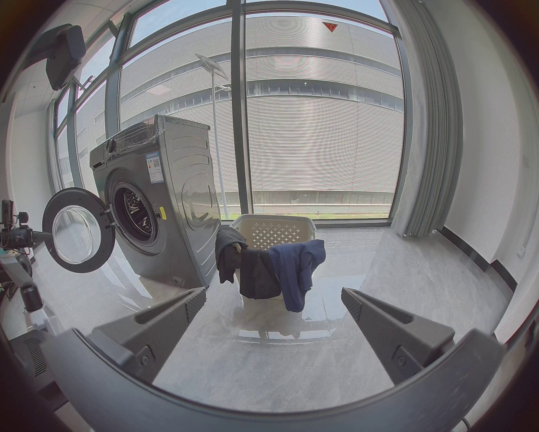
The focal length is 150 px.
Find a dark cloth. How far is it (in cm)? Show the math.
Pixel: (227, 258)
Opposite edges: (215, 254), (241, 254)
Apparent span = 241 - 215 = 26 px
Real span ≈ 9.9 cm
Distance from the camera = focal length × real span / apparent span = 150 × 9.9 / 26 = 57.1 cm
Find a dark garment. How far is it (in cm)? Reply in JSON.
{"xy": [259, 282], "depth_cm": 51.7}
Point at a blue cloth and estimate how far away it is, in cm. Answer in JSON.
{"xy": [294, 261], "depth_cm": 48.0}
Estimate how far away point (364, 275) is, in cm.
74.5
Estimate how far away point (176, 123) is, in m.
0.45
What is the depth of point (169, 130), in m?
0.42
